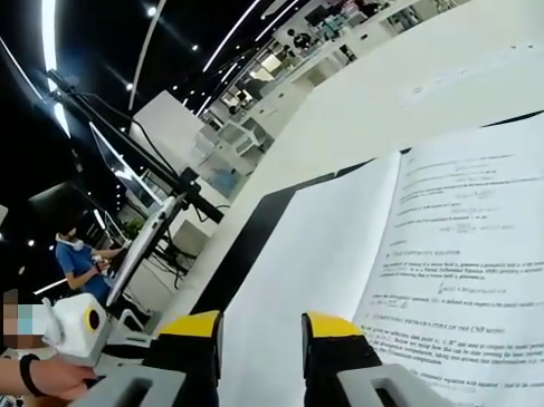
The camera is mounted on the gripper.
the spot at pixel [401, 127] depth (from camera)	25.9 centimetres
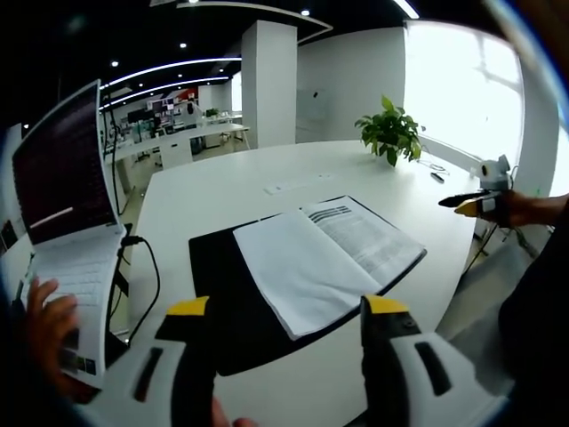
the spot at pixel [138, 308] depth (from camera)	23.4 centimetres
